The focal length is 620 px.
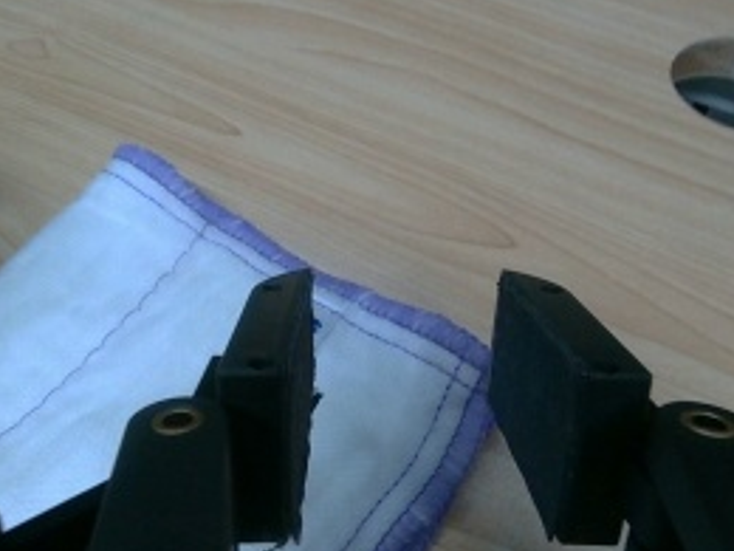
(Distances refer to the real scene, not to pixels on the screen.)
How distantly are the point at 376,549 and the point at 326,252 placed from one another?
83mm

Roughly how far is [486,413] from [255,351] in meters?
0.086

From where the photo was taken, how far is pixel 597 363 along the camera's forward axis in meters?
0.074

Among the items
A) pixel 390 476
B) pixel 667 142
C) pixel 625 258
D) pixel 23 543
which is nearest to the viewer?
pixel 23 543

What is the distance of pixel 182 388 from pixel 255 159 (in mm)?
84

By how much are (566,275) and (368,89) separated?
97mm

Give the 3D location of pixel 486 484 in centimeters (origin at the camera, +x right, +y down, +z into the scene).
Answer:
(2.8, 4.8, 14.1)

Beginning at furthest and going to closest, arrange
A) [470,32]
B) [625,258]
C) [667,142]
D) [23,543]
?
[470,32] > [667,142] > [625,258] > [23,543]

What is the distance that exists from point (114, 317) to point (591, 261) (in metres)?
0.134

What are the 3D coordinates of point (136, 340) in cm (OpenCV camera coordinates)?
(-6.1, 1.7, 16.0)

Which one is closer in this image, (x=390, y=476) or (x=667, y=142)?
(x=390, y=476)

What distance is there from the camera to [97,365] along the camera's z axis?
15.7 cm

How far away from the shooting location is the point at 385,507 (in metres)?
0.138

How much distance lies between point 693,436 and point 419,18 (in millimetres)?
210

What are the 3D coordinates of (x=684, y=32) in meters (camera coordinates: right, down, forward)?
(0.117, -0.089, 0.232)

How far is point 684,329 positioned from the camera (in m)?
0.163

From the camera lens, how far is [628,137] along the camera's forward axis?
20.3 cm

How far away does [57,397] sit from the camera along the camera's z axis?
15.2 centimetres

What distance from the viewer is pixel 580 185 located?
0.630 ft

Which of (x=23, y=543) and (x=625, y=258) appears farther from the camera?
(x=625, y=258)

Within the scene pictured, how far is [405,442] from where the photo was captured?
0.145m

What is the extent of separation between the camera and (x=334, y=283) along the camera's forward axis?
0.551ft

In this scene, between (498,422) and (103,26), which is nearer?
(498,422)
